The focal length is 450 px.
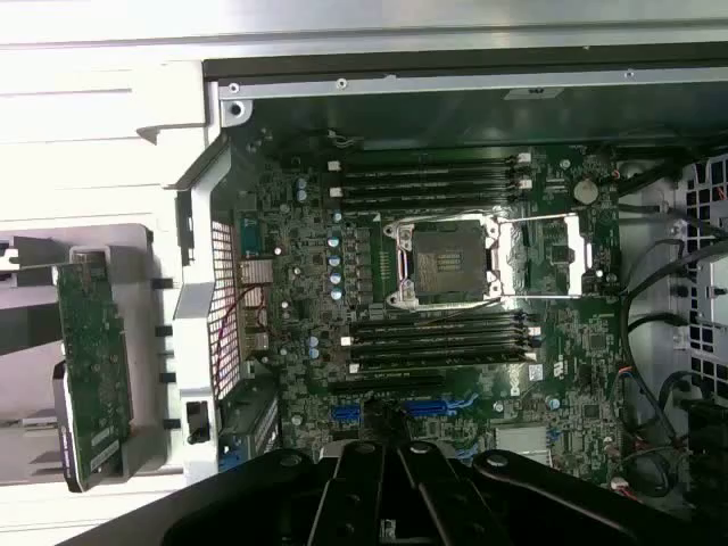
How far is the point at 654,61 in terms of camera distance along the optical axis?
0.21 m

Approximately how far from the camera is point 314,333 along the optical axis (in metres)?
0.36

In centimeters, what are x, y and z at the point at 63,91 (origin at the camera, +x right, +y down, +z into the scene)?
(-24.9, -15.5, 36.7)

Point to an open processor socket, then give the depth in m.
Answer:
[446, 259], 0.359 m

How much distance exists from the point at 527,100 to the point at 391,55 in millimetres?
93

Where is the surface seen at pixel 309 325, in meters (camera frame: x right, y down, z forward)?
(-0.043, 0.038, 0.360)

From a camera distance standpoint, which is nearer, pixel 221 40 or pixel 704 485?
pixel 704 485

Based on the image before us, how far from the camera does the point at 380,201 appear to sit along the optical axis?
14.04 inches

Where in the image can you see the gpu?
[93, 352]

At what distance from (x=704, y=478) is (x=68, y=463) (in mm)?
444

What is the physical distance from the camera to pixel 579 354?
0.37 meters

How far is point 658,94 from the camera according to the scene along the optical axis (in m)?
0.24

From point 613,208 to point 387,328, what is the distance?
0.21m

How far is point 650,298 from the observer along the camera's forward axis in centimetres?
38.0

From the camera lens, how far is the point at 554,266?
0.36 metres

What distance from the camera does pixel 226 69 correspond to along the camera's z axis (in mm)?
205

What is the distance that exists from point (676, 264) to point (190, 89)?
1.095 feet

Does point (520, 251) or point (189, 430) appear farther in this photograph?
point (520, 251)

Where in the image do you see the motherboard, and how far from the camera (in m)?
[455,342], 0.361 m
